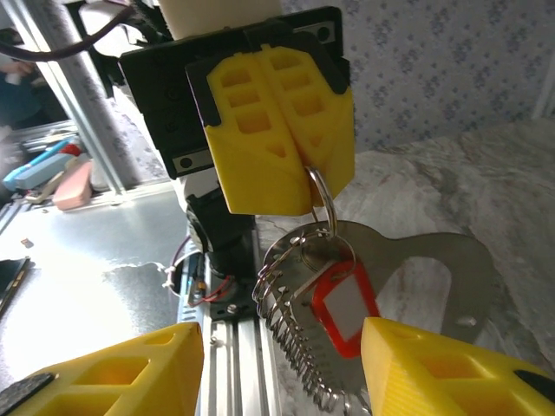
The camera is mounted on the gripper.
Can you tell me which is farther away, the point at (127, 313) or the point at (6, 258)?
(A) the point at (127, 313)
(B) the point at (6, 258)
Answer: B
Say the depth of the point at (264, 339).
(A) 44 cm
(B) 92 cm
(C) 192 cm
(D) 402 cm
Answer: A
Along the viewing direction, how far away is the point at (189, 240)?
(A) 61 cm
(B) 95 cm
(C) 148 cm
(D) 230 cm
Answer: A
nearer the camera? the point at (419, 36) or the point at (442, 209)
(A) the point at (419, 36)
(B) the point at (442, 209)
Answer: B
